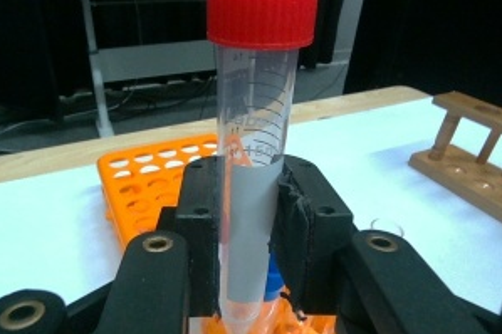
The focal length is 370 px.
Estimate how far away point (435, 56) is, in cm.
116.4
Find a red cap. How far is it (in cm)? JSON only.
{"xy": [261, 5], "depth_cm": 6.4}
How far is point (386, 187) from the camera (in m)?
0.384
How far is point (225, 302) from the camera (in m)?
0.101
